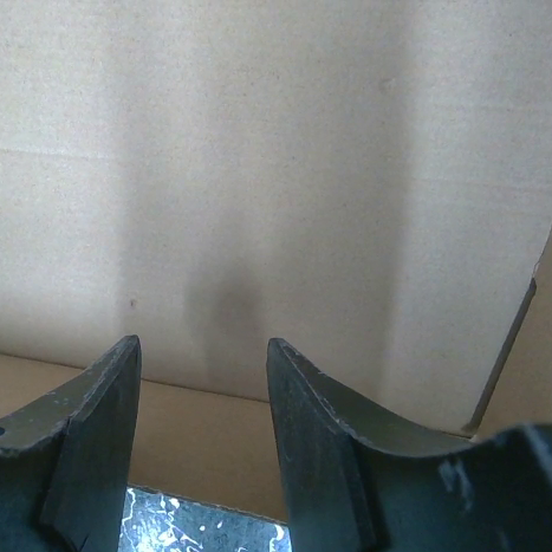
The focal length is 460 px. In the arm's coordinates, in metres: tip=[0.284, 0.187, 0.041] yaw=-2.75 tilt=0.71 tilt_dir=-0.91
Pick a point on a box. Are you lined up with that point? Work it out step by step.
Box: pixel (212, 177)
Spot straight below the gripper: (220, 325)
Offset right in the image ≈ -0.002 m
Offset up in the image ≈ 0.055 m
Image right, in the arm's axes = (cos(yaw), sin(yaw)) = (cos(-2.75), sin(-2.75)) = (-0.924, -0.382)
Image up, in the arm's axes = (-sin(yaw), cos(yaw)) = (0.382, -0.924)
Move = offset right * image right + offset up * image up = -0.002 * (-0.924, -0.382) + 0.055 * (0.382, -0.924) = (0.023, -0.050) m
Target = tip + move = (0.284, 0.187) + (0.023, -0.050) = (0.307, 0.137) m
Distance to move = sqrt(0.023^2 + (-0.050)^2) = 0.055 m
Lined up (within 0.02 m)? 0.055 >= 0.02, so no
